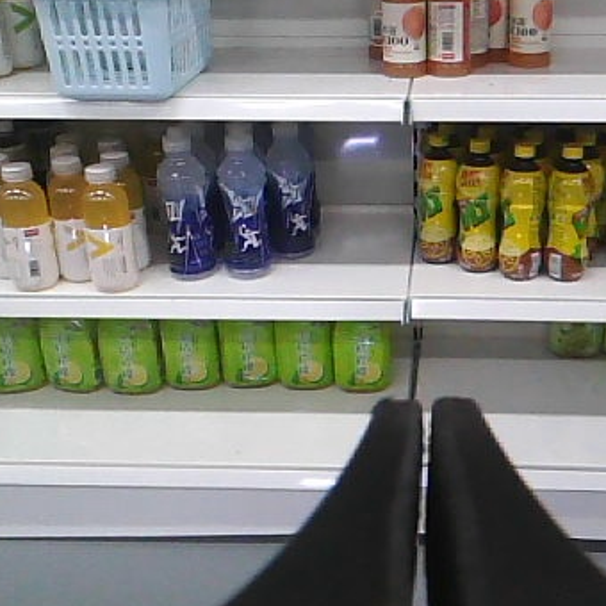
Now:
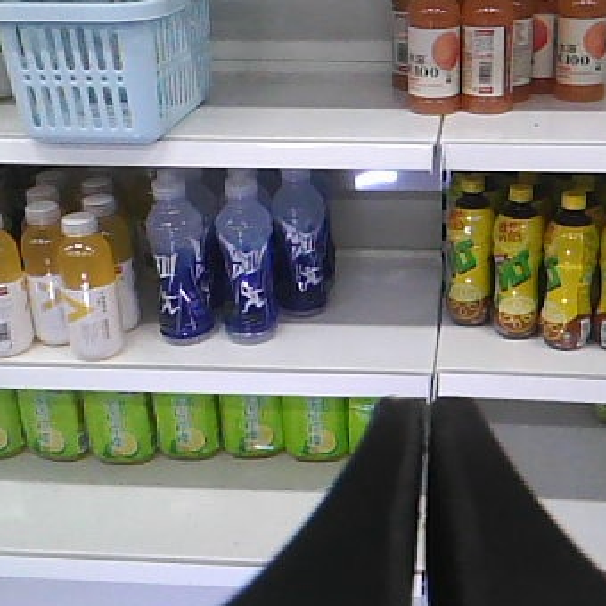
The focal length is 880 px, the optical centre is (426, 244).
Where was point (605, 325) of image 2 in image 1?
[552, 257]
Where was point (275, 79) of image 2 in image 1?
[265, 51]
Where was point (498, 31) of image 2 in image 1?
[457, 5]
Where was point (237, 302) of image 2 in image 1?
[237, 242]
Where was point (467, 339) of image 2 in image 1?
[436, 273]
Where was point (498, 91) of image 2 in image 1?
[458, 57]
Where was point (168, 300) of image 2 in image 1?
[176, 241]
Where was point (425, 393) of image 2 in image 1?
[399, 317]
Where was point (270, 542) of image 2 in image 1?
[267, 453]
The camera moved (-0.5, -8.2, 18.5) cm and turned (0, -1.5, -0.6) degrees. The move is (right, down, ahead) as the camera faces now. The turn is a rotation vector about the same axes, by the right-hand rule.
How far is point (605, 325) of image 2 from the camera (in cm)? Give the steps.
Same point in image 1: (552, 257)
Lens distortion: small
With the camera's turn undone = (552, 257) rotated by (0, 1.5, 0.6) degrees = (575, 258)
Disparity in y = 258 − 325 = -67 px
Pixels from centre = 258 − 244 = 14 px
Depth = (focal length × move down − pixels from centre × move ahead) ÷ disparity = (880 × (-8.2) − 14 × 18.5) ÷ (-67) = (-7216 − 259) ÷ (-67) = -7475 ÷ (-67) = 111.6 cm
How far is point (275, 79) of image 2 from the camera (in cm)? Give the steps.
Same point in image 1: (265, 51)
Lens distortion: small
With the camera's turn undone = (265, 51) rotated by (0, 1.5, 0.6) degrees = (291, 50)
Disparity in y = 50 − 79 = -29 px
Pixels from centre = 50 − 244 = -194 px
Depth = (focal length × move down − pixels from centre × move ahead) ÷ disparity = (880 × (-8.2) − (-194) × 18.5) ÷ (-29) = (-7216 − (-3589)) ÷ (-29) = -3627 ÷ (-29) = 125.1 cm
